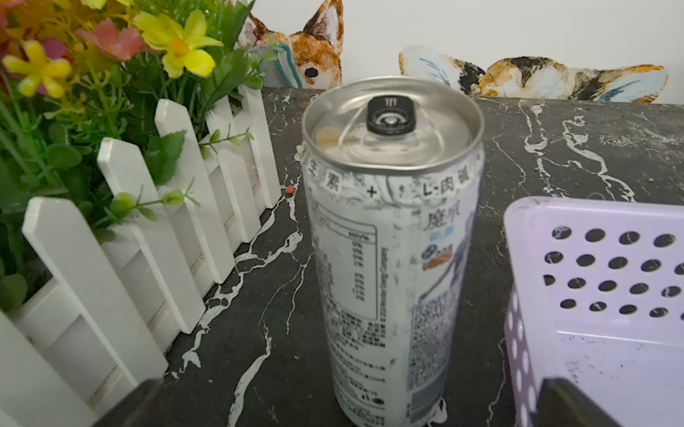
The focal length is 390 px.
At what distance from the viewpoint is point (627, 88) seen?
415 millimetres

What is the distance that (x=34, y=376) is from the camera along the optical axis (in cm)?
15.1

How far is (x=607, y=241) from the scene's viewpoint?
0.584 ft

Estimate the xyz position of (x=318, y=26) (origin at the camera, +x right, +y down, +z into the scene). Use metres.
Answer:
(-0.027, -0.214, 0.453)

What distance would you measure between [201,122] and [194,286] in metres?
0.090

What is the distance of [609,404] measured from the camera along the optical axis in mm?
188

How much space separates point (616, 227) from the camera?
0.173 metres

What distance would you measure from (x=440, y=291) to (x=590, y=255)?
0.379 feet

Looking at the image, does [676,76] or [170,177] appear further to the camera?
[676,76]

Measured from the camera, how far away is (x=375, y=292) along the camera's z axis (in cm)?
12.2

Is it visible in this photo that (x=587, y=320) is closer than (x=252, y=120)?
Yes

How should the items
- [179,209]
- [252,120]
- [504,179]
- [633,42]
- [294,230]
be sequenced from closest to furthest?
[179,209], [252,120], [294,230], [504,179], [633,42]

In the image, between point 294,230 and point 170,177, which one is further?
point 294,230

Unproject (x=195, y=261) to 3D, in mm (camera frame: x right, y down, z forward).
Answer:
(-88, 26, 240)

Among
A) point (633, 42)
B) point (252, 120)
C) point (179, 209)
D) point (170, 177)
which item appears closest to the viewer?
point (170, 177)

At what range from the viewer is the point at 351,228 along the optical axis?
10.9 cm

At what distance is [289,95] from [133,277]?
0.332 m

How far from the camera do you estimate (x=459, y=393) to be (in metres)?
0.200

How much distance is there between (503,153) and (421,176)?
288 mm

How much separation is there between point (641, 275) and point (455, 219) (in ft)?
0.461

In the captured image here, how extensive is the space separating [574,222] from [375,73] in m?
0.349

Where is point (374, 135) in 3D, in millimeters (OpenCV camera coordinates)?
(10, -22, 112)
